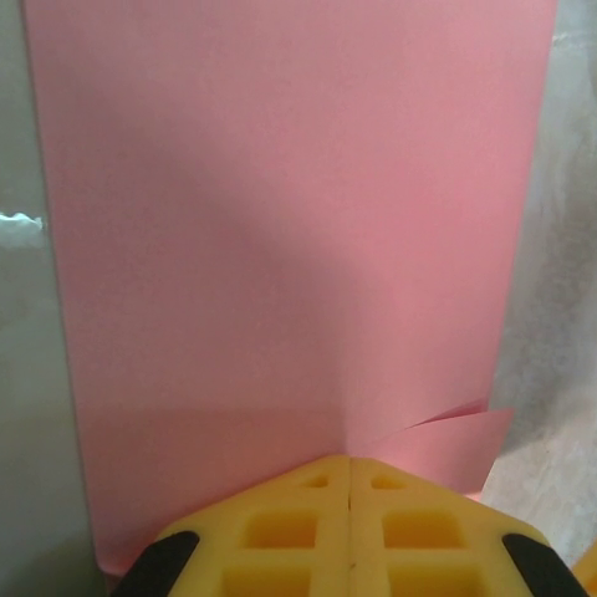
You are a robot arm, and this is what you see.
**Question:** Determine how far the end effector tips are from the pink paper seen at (286, 179). I need it in centimetres. Tell me briefly.
**Answer:** The pink paper seen at (286, 179) is located 6cm from the end effector's fingertips.

